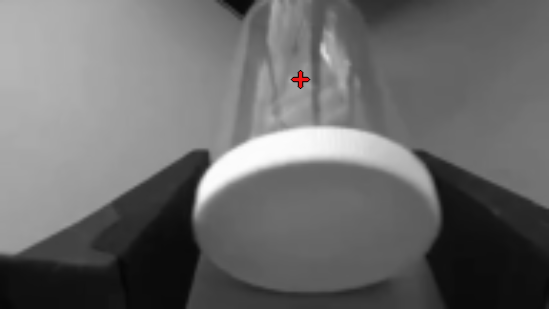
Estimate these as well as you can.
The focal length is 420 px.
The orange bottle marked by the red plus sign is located 3.1 cm from the end effector's fingertips.
